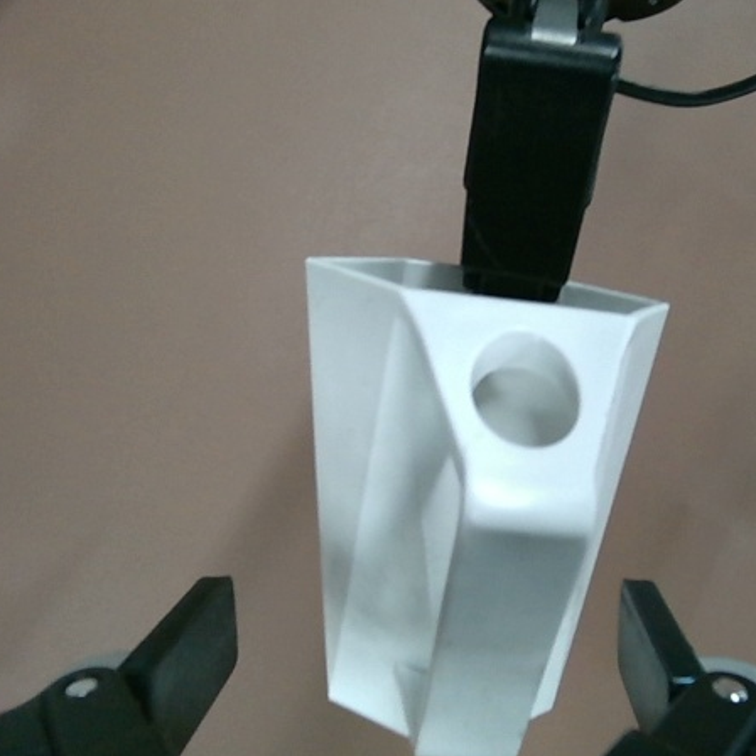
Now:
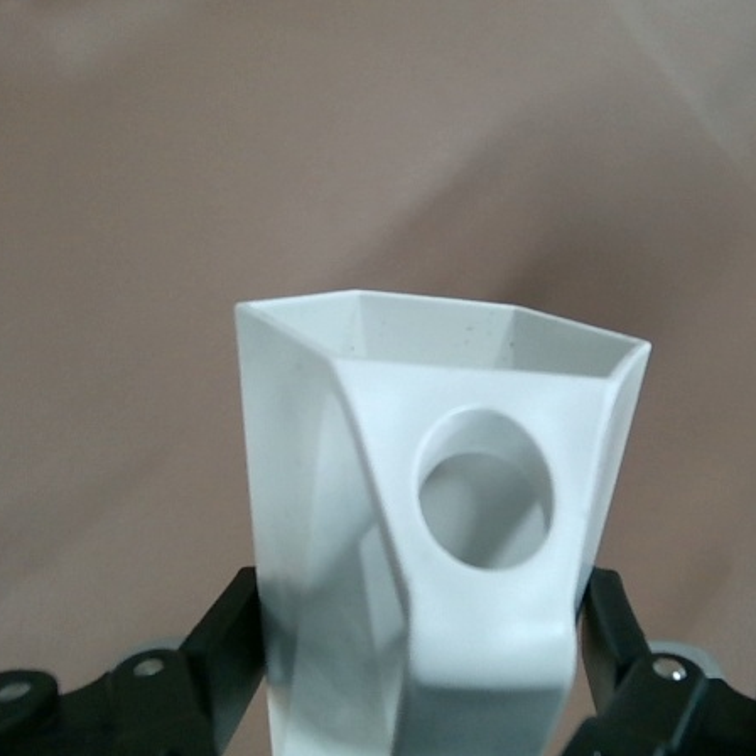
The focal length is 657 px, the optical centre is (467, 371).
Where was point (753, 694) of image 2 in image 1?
[744, 623]
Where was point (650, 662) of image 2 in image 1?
on the gripper
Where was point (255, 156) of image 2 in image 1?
[117, 243]
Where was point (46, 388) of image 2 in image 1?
out of view
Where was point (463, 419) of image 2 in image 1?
moved
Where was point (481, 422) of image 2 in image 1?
moved
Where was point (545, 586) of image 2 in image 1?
moved
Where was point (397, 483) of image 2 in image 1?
moved
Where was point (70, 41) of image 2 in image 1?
out of view
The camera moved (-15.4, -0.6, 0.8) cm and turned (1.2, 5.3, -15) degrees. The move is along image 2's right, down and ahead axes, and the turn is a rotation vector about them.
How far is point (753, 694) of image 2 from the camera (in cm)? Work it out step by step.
In image 1: (744, 623)
Lens distortion: small
Corrected for the turn = (744, 623) rotated by (-1.2, -5.3, 15) degrees = (604, 685)
Disparity in x = 604 - 753 = -149 px
Pixels from centre = 604 - 467 = 137 px
Depth = (focal length × move right - pixels from centre × move ahead) / disparity = (657 × (-15.4) - 137 × 0.8) / (-149) = (-10117.8 - 109.6) / (-149) = -10227.4 / (-149) = 68.6 cm
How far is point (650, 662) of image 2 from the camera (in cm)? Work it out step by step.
In image 1: it moves with the camera, so can't triangulate
Depth by eye ≈ 11.4 cm
